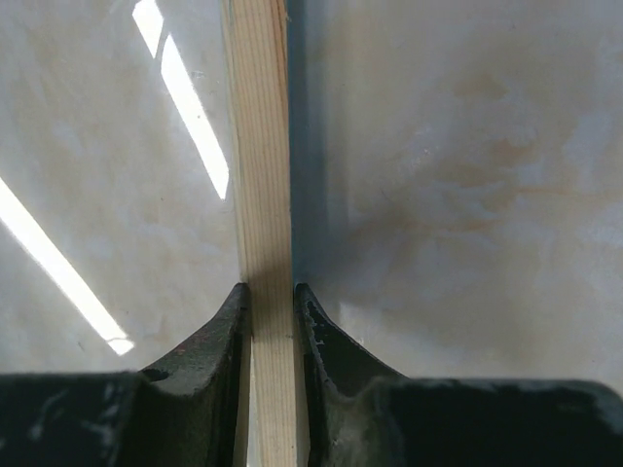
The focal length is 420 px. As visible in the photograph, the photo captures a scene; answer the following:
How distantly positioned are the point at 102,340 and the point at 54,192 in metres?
0.089

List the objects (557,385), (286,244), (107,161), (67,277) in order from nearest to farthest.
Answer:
(557,385) < (286,244) < (107,161) < (67,277)

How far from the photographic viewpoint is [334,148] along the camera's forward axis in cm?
13.3

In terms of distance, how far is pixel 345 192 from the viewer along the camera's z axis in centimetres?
13.5

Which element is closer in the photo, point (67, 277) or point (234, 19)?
point (234, 19)

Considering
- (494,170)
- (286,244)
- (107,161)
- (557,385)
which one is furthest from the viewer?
(107,161)

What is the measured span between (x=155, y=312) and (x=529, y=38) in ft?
0.617

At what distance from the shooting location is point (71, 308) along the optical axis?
24.9 centimetres

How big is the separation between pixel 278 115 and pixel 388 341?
0.083 m

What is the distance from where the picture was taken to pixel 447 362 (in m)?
0.137

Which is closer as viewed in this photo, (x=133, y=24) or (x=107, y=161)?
(x=133, y=24)

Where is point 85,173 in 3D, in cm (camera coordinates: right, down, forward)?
(-11.1, -2.9, 20.0)

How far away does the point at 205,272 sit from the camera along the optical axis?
180mm

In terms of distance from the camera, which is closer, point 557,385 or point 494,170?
point 557,385

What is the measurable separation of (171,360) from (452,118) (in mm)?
92

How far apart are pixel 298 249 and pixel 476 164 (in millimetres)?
65

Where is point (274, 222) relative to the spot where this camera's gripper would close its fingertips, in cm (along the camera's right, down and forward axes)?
(0.1, -2.5, -1.1)

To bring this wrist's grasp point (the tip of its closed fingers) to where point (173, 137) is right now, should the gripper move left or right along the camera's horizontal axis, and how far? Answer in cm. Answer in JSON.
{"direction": "left", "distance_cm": 4.2}

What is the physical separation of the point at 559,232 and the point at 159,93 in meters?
0.144

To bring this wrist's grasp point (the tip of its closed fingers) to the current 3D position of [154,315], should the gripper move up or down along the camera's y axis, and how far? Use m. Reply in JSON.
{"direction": "down", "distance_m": 0.020}

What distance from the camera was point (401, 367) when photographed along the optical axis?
14.6 centimetres

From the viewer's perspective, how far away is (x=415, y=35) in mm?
112

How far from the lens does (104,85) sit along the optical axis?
17.5 cm

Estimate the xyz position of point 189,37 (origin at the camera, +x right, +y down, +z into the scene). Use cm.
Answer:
(-4.3, -7.0, 14.7)

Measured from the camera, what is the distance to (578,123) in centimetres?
10.2

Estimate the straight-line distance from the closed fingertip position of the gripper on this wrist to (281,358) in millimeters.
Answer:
23

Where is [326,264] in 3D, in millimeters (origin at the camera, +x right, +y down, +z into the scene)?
(5, 11, 147)
